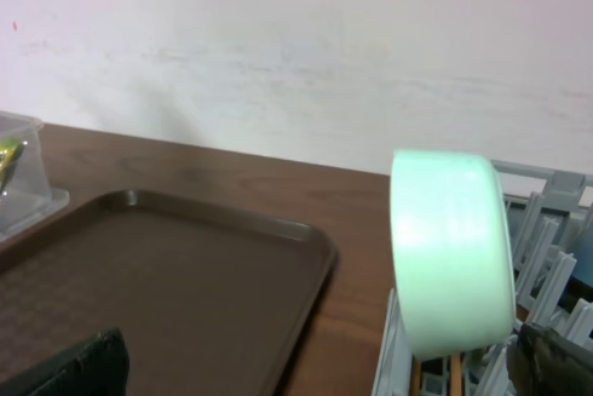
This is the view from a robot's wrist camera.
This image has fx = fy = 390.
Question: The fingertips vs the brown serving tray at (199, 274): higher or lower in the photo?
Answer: Lower.

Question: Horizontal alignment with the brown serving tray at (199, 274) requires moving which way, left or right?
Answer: Left.

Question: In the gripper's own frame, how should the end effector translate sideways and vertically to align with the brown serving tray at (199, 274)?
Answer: 4.4 inches left, 5.4 inches down.

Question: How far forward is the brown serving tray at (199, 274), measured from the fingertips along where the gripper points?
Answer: 9.8 inches.

